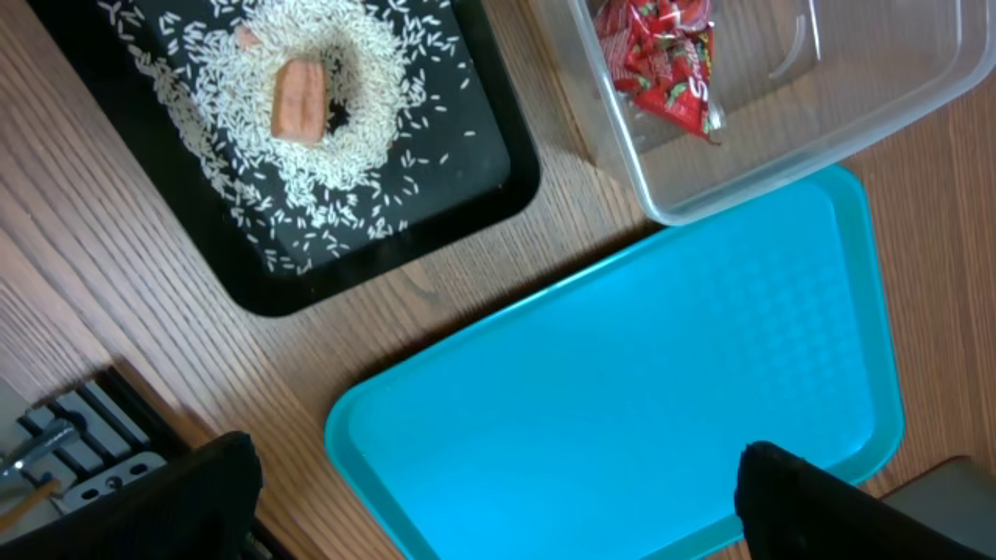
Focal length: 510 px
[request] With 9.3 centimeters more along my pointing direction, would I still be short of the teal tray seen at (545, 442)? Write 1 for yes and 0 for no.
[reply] 1
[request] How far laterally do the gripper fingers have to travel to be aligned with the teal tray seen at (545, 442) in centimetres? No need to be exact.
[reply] 3 to the right
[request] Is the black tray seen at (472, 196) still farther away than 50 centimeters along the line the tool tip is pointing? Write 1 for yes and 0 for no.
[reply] 0
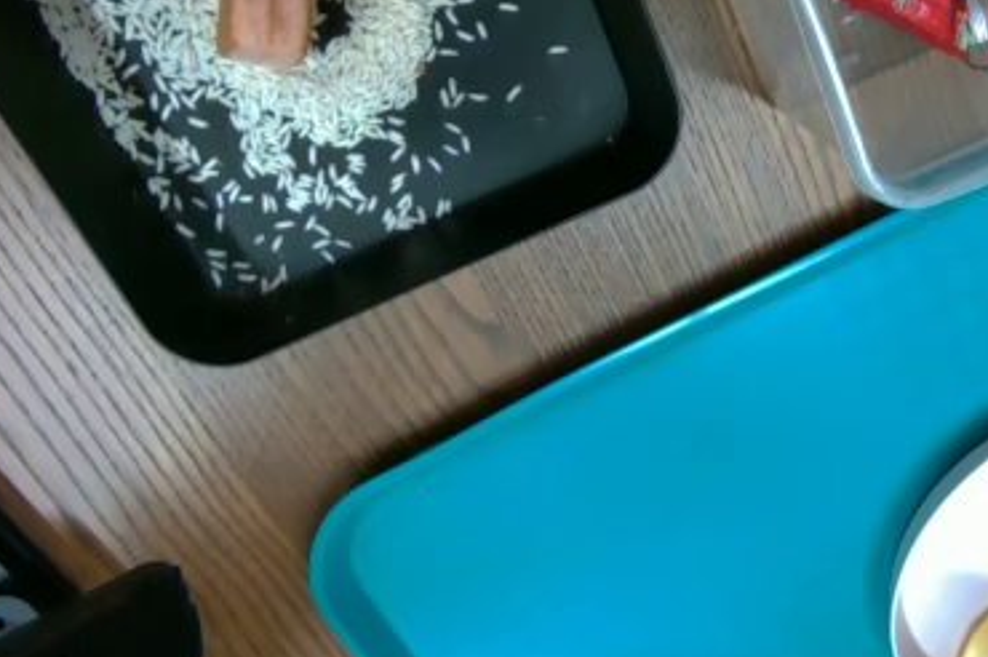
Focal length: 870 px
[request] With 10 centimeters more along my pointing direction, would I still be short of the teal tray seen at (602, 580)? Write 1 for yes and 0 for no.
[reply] 1
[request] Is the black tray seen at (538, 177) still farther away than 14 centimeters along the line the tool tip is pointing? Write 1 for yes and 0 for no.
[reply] 1
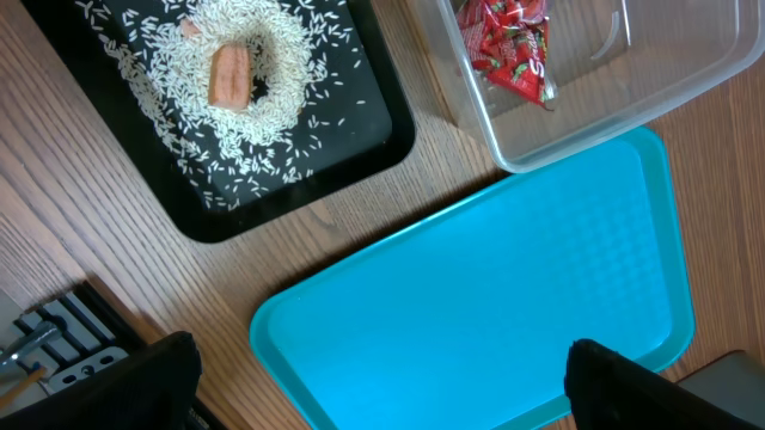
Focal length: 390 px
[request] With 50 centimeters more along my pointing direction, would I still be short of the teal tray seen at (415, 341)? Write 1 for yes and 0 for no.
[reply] 0
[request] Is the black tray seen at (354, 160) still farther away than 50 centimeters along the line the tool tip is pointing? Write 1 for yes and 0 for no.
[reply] 0
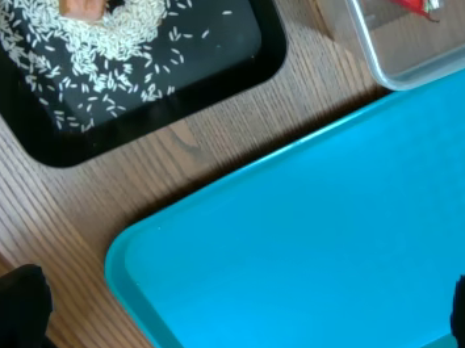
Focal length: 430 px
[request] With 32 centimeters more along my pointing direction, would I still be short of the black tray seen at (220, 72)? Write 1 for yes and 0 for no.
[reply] 0
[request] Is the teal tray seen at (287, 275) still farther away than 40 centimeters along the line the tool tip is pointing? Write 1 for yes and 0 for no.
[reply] 0
